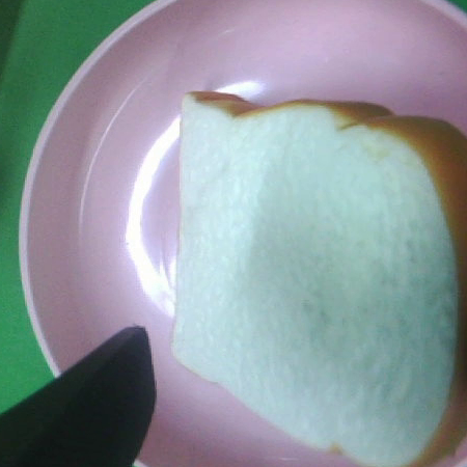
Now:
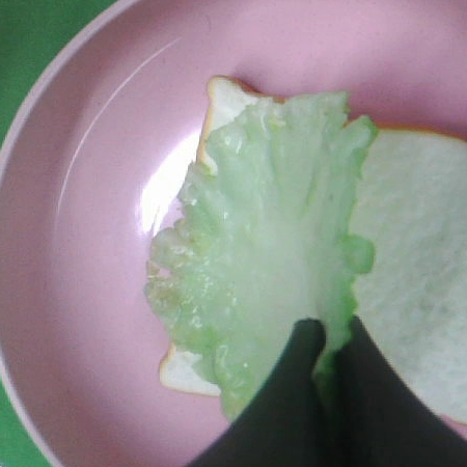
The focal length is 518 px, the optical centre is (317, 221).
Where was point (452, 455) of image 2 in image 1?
on the gripper
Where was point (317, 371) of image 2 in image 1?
on the gripper
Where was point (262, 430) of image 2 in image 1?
on the gripper
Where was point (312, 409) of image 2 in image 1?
on the gripper
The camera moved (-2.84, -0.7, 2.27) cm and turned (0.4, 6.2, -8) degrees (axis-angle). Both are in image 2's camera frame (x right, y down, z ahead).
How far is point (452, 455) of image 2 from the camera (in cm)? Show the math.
In image 1: it moves with the camera, so can't triangulate
Depth ≈ 6.7 cm
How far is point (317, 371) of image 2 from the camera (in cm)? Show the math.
In image 1: it moves with the camera, so can't triangulate
Depth ≈ 9.7 cm
